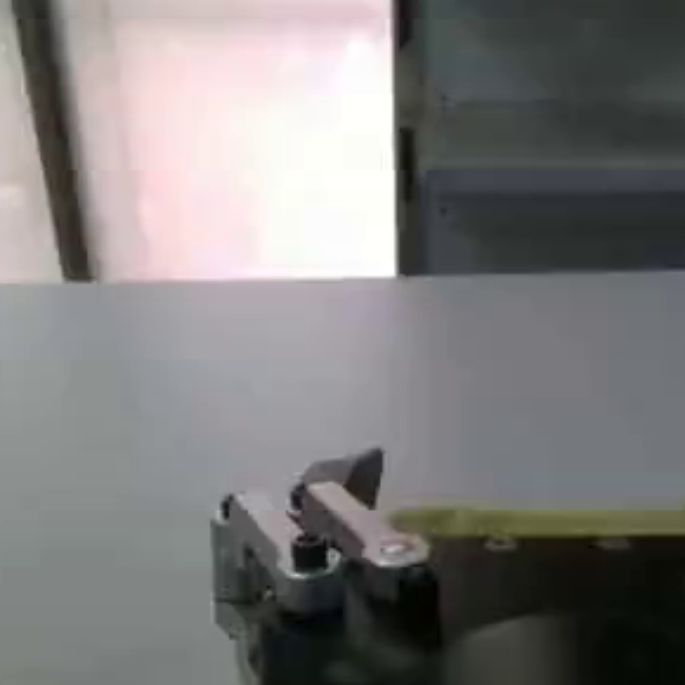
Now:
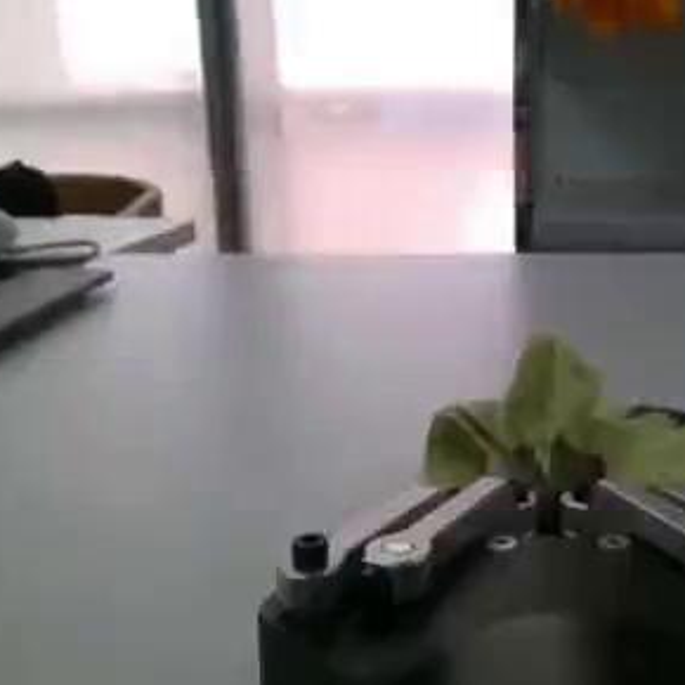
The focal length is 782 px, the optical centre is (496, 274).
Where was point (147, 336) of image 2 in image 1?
out of view
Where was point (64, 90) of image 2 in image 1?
out of view
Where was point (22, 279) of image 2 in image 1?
out of view
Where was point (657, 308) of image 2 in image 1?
[617, 409]
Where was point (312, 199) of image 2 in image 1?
[155, 111]
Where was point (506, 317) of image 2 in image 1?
[421, 441]
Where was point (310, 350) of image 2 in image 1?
[134, 559]
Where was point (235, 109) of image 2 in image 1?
[48, 0]
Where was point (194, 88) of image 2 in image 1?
out of view
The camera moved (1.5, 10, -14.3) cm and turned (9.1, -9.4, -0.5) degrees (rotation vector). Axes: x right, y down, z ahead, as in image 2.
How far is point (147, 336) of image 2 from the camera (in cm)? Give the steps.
In image 1: out of view, so can't triangulate
Depth by eye ≈ 44.1 cm
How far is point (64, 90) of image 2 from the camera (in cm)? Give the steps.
In image 1: out of view, so can't triangulate
Depth by eye ≈ 182.6 cm
